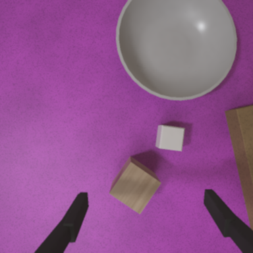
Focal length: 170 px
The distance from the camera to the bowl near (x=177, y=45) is 208 mm.
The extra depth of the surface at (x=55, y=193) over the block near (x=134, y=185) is 39 mm.
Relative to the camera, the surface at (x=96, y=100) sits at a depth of 212 mm.
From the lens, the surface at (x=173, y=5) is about 198 mm away.
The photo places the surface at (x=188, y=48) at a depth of 208 mm.
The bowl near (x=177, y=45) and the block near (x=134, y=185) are 175 mm apart.
